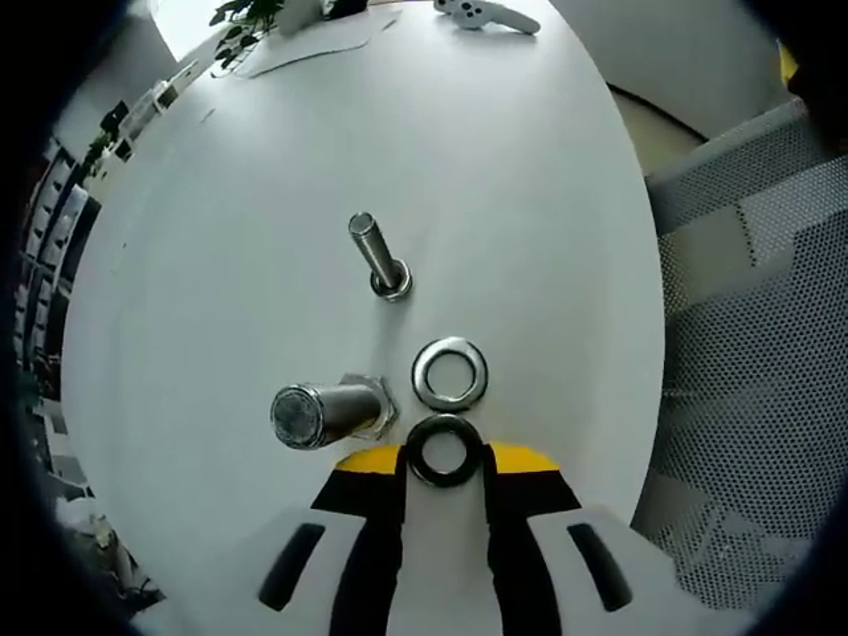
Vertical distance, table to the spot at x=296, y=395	6.7 centimetres
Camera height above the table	13.6 centimetres
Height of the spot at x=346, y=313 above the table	0.0 centimetres
